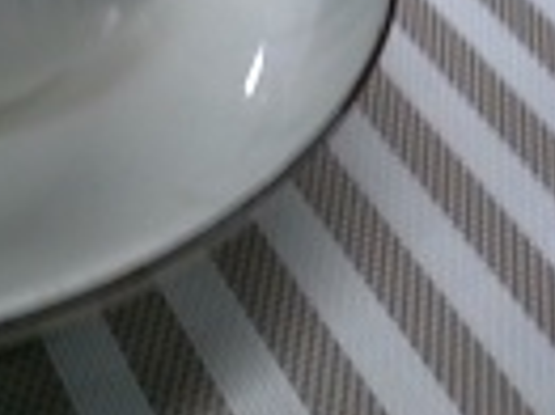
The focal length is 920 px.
> In this image, is pixel (349, 78) over 110 mm away from the camera? (yes/no)
yes
> Give me the depth of pixel (273, 302). Use mm.
166 mm
> how far pixel (86, 196) from pixel (218, 40)
Use mm.
49 mm
> what is distance of pixel (218, 40) to the camera
Use mm.
204 mm
> How far into the scene is pixel (518, 107), counting from the camera in mm?
199 mm
> Pixel (86, 196) closer than pixel (523, 65)? (yes/no)
yes
> If I'm looking through this camera, how far away is pixel (218, 362) in mm?
158 mm
